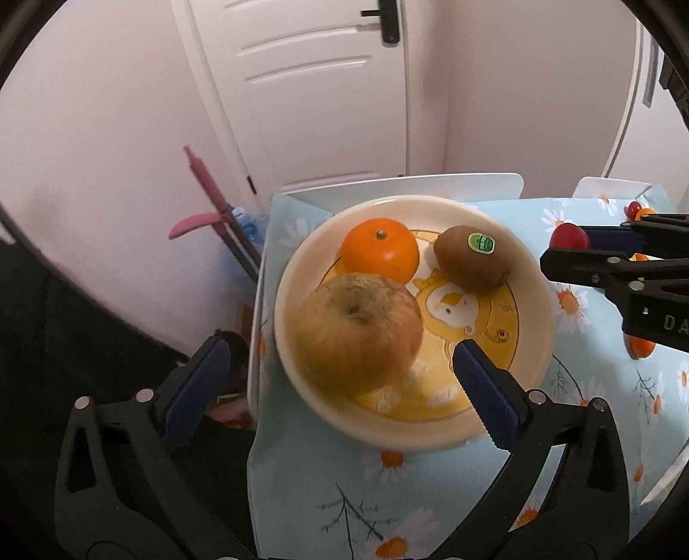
What should the robot do to move the large russet yellow-brown apple at (357, 329) to where the cream plate at (429, 413) is? Give the distances along the camera's left/right, up/down and forward/back. (Unit: inches)
Answer:
right 1.9 inches / down 2.6 inches / forward 0.9 inches
In this photo, with respect to the large russet yellow-brown apple, does the green sticker appear left or right?
Answer:
right
If the fingers spread to 5.7 inches, is the large russet yellow-brown apple narrow enough for them? Return a boolean.
Answer:
true
On the screen, to get to the cream plate at (429, 413), which vertical direction does the green sticker need to take?
Answer:
down
